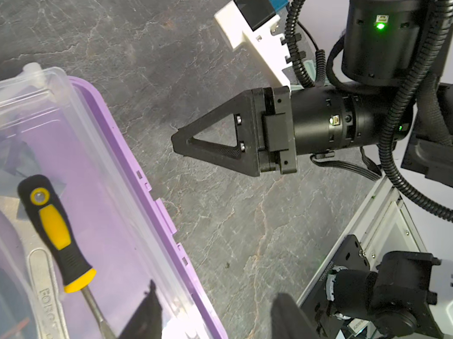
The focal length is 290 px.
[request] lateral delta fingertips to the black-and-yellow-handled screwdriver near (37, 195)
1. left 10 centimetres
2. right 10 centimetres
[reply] 1.
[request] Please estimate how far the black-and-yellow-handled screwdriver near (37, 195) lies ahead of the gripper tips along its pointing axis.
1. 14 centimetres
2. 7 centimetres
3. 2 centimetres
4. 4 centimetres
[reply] 2.
